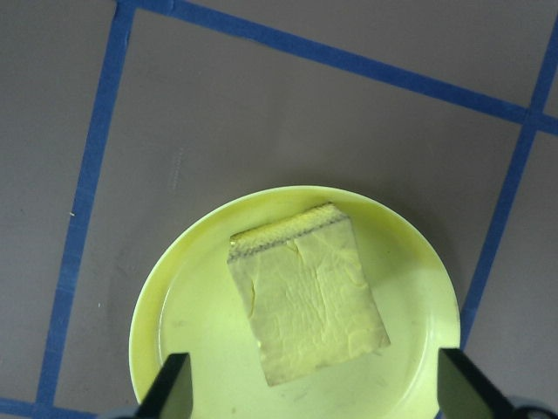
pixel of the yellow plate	(419, 350)
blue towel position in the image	blue towel not found
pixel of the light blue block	no light blue block visible
